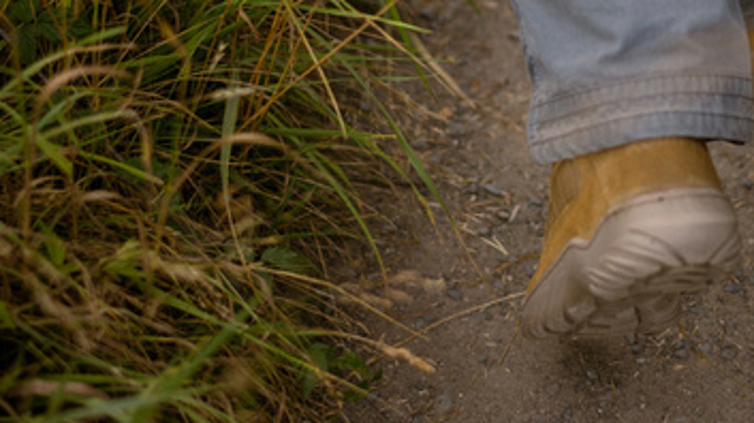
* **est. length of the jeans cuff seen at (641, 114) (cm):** 17.4
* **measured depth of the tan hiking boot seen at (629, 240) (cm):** 118.0
